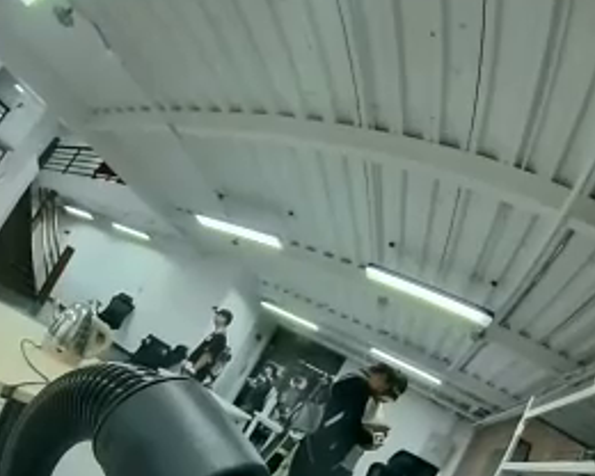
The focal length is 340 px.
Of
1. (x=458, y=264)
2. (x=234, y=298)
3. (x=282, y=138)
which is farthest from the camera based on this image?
(x=234, y=298)

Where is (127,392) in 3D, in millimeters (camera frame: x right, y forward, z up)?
(-52, 91, -45)

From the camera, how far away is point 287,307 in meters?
5.824

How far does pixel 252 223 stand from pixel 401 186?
7.497ft

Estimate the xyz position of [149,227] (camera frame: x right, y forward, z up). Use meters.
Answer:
(-2.566, 6.037, 0.288)

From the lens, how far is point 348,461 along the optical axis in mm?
1806

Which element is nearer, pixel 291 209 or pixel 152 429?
pixel 152 429

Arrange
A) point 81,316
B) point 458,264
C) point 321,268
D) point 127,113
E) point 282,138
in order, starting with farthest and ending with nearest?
point 321,268
point 127,113
point 458,264
point 282,138
point 81,316

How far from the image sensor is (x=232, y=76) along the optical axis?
278.3cm

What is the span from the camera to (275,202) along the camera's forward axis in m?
4.055

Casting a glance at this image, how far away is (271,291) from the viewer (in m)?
6.057

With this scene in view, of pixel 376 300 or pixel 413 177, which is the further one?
pixel 376 300

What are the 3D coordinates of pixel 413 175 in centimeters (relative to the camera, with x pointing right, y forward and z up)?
(85.7, 276.4, 49.1)

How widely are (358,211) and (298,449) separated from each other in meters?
2.285

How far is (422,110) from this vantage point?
2.290 metres

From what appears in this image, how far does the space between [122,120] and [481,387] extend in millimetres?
6060

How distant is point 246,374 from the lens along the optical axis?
555.6 cm

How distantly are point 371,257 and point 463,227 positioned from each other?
1282 mm

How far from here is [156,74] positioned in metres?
3.061

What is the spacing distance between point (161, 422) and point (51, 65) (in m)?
4.684

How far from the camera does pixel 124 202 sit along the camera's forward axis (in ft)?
19.189

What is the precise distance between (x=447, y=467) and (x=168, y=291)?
18.506ft

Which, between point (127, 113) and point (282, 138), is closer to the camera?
point (282, 138)
